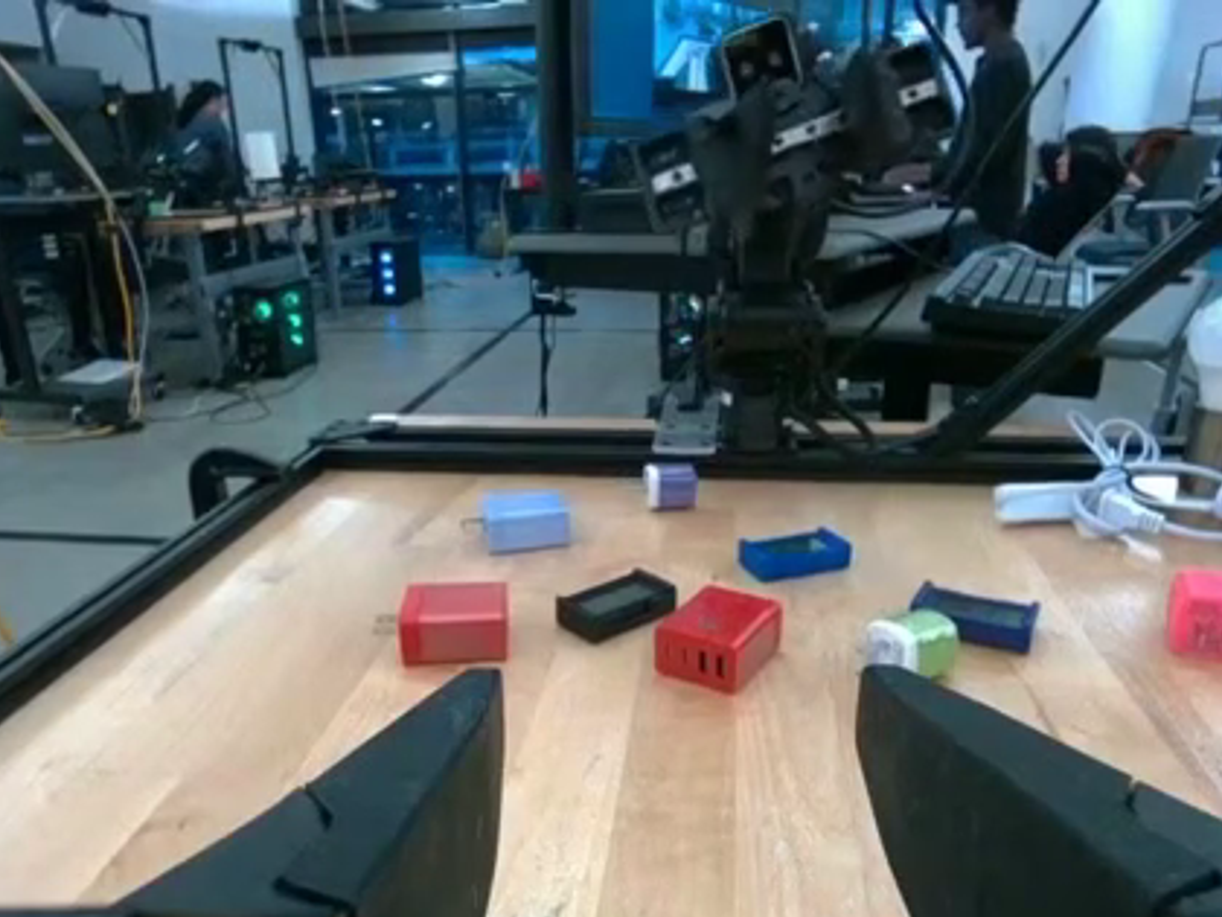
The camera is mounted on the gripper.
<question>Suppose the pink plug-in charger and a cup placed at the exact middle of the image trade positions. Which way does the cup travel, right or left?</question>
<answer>right</answer>
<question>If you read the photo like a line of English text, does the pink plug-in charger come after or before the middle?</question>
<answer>after</answer>
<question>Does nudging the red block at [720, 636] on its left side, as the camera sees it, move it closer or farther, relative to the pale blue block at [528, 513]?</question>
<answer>farther</answer>
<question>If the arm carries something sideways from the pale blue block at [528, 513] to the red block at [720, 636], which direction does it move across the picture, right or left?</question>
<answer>right</answer>
